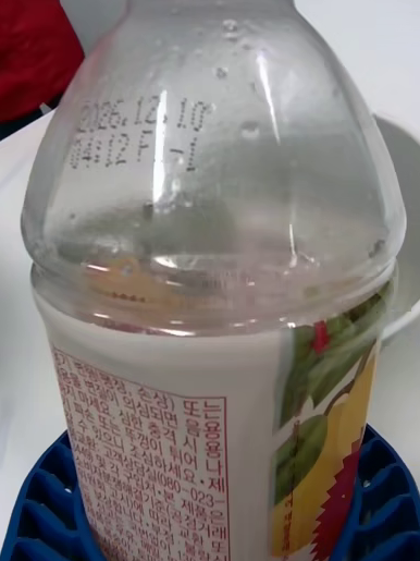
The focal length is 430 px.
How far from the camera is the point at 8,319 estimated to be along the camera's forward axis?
58.9cm

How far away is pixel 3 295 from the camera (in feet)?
2.001

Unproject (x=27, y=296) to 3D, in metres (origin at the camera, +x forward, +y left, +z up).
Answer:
(0.601, 0.255, -0.023)

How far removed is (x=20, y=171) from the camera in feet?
2.374

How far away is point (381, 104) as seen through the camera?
1.921ft

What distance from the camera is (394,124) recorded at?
0.973ft

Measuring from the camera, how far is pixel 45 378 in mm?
537

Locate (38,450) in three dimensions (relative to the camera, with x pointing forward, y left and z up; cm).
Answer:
(49.5, 19.9, -19.7)

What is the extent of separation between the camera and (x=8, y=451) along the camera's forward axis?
50.2 cm

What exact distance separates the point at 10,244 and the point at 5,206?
0.080m

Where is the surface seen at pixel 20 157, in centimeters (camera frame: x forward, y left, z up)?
(74.1, 32.9, 21.4)

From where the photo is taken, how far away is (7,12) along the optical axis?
0.885 metres

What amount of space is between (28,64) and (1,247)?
1.806 feet

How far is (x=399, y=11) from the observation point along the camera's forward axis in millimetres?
654
